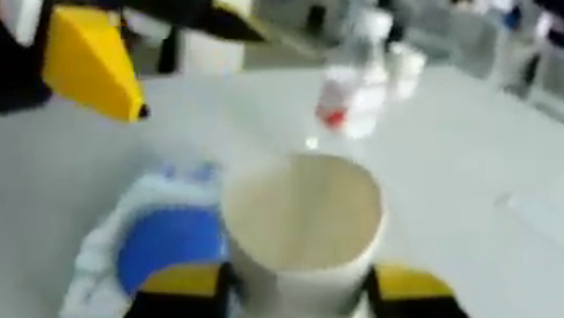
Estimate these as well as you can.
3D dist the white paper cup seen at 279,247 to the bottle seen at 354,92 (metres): 0.234
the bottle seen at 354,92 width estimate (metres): 0.059
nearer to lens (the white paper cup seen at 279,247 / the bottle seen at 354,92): white paper cup
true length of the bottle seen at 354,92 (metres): 0.122
